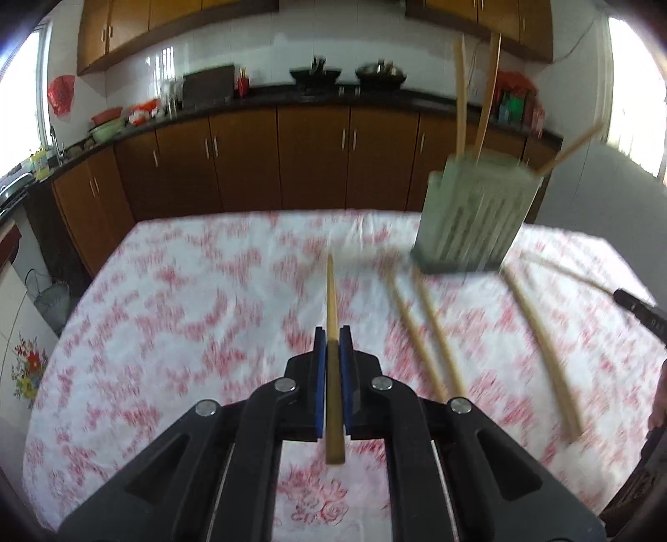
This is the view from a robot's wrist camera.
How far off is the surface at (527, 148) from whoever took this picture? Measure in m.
1.126 metres.

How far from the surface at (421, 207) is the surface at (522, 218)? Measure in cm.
129.7 centimetres.

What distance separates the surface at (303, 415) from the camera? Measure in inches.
2.5 inches.

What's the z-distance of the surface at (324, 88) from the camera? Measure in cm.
116.9 centimetres.

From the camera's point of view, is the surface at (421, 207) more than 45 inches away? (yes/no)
Yes.

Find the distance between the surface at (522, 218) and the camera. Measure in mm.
233 millimetres.

